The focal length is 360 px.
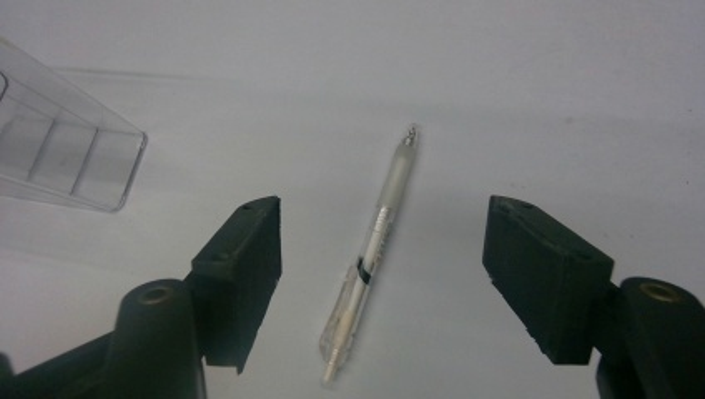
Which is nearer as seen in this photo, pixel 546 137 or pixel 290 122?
pixel 546 137

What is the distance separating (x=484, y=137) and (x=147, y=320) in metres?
0.193

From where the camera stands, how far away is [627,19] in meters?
0.213

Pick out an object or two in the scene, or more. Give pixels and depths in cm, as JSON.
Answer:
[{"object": "pen", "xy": [371, 253], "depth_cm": 19.1}]

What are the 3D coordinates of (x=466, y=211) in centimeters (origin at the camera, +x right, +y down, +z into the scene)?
(6.3, 0.7, 19.8)

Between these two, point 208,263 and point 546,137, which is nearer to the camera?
point 208,263

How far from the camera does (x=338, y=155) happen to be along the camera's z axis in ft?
0.722

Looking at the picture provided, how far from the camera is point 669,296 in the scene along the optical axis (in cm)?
6.5

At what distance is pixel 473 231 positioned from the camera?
19.4 centimetres

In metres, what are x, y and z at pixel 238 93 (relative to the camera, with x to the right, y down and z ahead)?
(-0.077, -0.072, 0.246)

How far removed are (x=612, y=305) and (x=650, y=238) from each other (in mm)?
152

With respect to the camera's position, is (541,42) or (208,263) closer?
(208,263)

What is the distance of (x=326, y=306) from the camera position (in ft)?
0.643

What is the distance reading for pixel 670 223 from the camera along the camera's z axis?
180 mm

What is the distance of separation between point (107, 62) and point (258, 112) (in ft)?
0.466

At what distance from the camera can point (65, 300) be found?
0.738ft

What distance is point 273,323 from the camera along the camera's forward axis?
0.198m

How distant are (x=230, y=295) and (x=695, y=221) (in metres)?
0.223
